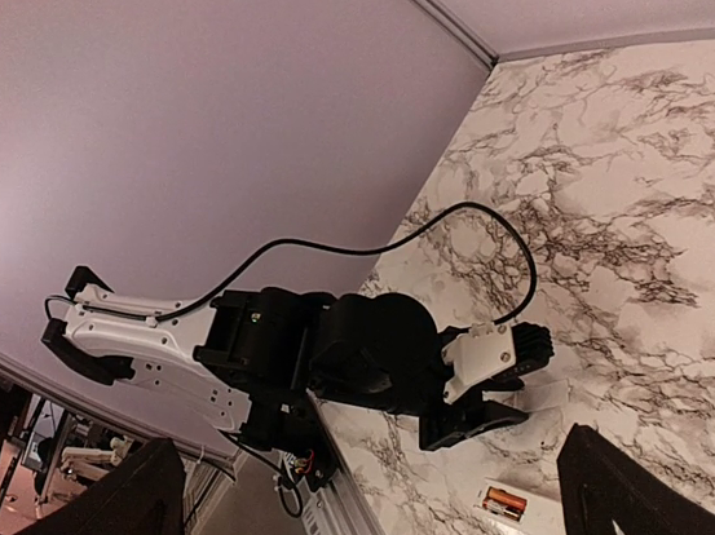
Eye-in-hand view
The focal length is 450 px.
A stop to keep the remote at pixel [535, 514] from being shoved away by the gripper should go on which side of the remote at pixel [535, 514], right or left, in the camera's view?
right
Suppose the image is cut down the middle and the two halves trade places. Would the remote at pixel [535, 514] then sit in the right-hand half?
no
If you push the batteries at pixel [506, 502] sideways from its left side, as seen from the camera, does it move away from the gripper or toward the gripper?
away from the gripper
During a left-to-right gripper sweep in the camera's view, is the batteries at pixel [506, 502] reached before or after the gripper's present spot?
after
